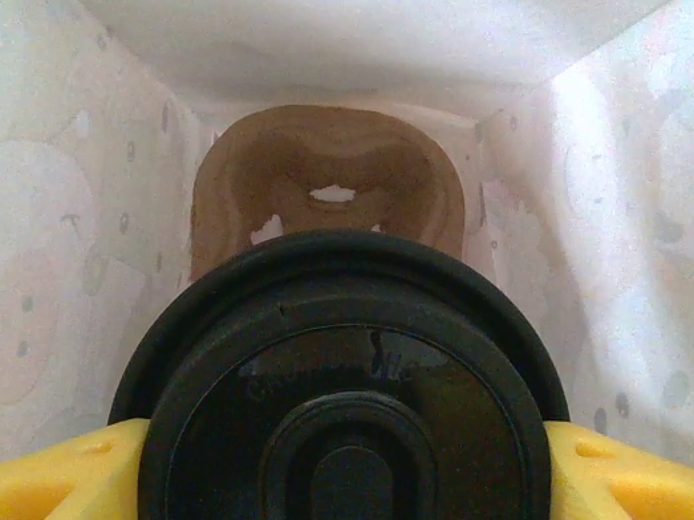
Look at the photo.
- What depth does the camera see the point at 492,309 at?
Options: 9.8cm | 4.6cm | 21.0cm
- 9.8cm
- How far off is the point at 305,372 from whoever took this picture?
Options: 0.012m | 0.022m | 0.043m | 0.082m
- 0.082m
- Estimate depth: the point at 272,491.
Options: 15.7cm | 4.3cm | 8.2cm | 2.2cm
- 8.2cm
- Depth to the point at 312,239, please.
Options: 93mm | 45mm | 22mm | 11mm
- 93mm
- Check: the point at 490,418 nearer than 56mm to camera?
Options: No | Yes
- No
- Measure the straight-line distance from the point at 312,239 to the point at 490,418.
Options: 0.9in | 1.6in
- 1.6in
